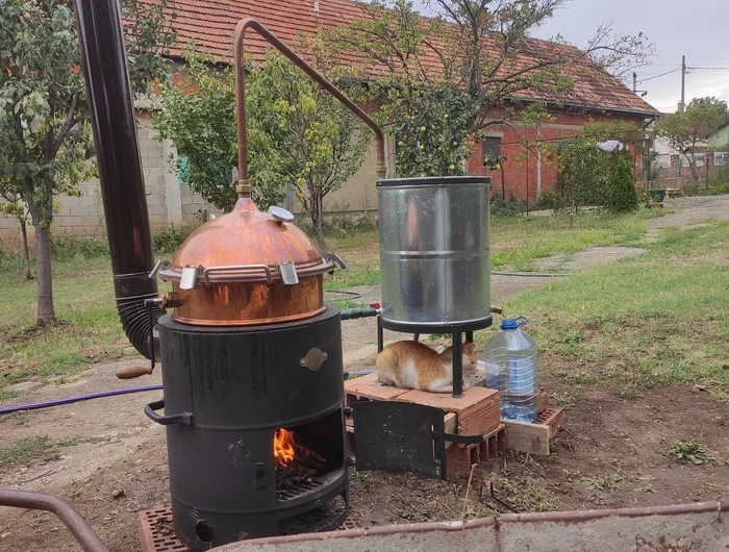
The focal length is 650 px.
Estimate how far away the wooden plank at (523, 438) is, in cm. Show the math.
Edge pixels: (505, 435), (549, 442)
Physical size ≈ 23.2 cm
Size in the image = √((549 − 505)² + (442 − 435)²) = 45 px
Depth = focal length × physical size ÷ size in the image = 650 × 23.2 ÷ 45 = 335.1 cm
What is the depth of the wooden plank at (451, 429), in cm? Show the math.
Edge pixels: (448, 412), (449, 447)
Physical size ≈ 16.2 cm
Size in the image = √((449 − 448)² + (447 − 412)²) = 35 px
Depth = focal length × physical size ÷ size in the image = 650 × 16.2 ÷ 35 = 300.9 cm
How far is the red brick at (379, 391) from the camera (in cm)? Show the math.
Edge pixels: (344, 389), (409, 391)
Physical size ≈ 34.3 cm
Size in the image = √((409 − 344)² + (391 − 389)²) = 65 px
Depth = focal length × physical size ÷ size in the image = 650 × 34.3 ÷ 65 = 343.0 cm
